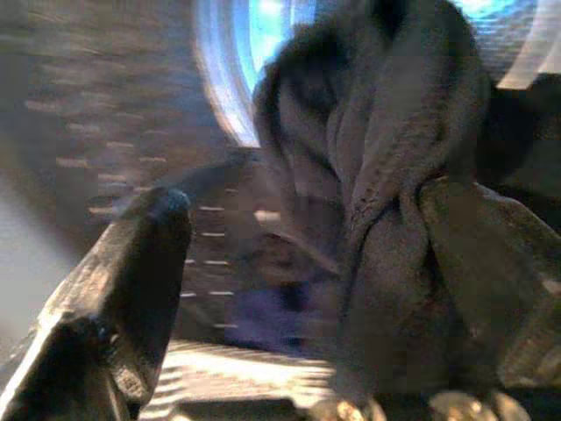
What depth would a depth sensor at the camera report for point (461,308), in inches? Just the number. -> 3
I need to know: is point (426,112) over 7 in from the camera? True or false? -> False
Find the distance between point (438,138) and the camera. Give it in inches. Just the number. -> 3
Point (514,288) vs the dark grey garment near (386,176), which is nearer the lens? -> point (514,288)
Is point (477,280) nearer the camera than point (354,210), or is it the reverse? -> point (477,280)
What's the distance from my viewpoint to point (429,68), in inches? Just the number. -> 3
